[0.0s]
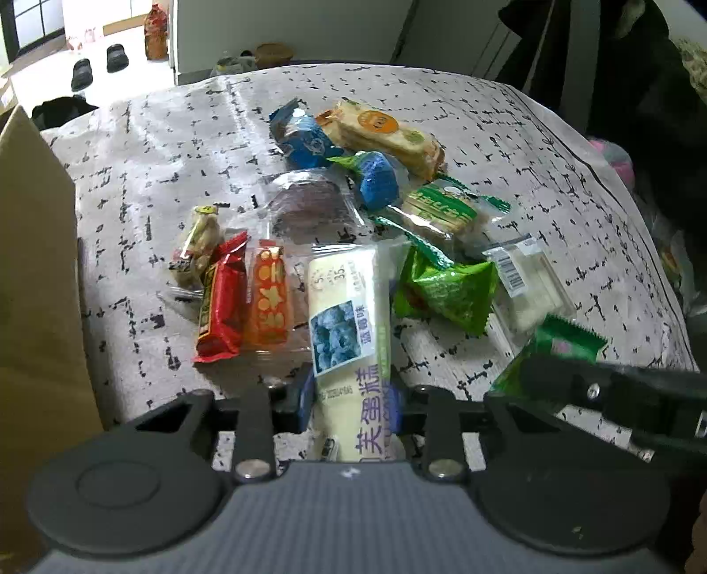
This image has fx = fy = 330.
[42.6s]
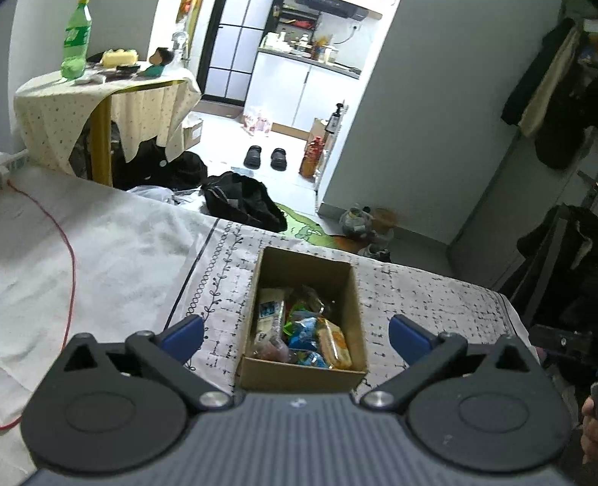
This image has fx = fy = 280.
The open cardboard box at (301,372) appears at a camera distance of 307 mm.
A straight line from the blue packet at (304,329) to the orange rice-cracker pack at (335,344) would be 47 mm long.
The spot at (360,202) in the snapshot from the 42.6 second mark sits 1584 mm from the camera.
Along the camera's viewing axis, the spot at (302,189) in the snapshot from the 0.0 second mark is 189 mm out.
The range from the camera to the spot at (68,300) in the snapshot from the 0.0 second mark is 112 mm.
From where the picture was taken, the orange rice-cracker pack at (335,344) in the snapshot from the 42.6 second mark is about 371 mm away.
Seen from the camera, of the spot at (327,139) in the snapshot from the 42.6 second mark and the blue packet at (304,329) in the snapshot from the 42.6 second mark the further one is the spot at (327,139) in the snapshot from the 42.6 second mark.
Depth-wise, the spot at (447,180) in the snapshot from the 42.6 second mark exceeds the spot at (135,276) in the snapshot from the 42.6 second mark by 1002 mm.
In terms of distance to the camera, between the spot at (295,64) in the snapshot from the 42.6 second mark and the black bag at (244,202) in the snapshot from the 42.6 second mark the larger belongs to the spot at (295,64) in the snapshot from the 42.6 second mark.
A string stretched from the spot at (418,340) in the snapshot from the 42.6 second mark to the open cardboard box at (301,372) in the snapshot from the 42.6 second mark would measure 237 mm.
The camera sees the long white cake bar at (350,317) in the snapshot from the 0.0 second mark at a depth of 144 mm.
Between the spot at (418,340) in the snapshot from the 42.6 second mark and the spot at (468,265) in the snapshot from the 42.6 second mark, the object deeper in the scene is the spot at (468,265) in the snapshot from the 42.6 second mark.
